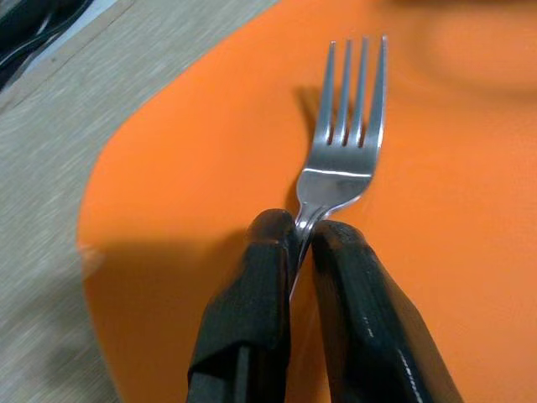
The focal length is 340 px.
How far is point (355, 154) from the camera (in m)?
0.126
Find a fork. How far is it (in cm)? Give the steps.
Pixel: (338, 171)
Edge pixels: (312, 147), (376, 162)
Apparent size = sqrt((376 - 312)**2 + (162 - 147)**2) = 66 px
Actual size ~ 2.5 cm
Depth = focal length * actual size / apparent size = 340 * 2.5 / 66 = 12.9 cm
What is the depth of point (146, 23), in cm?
25.5
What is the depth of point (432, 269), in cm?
10.2
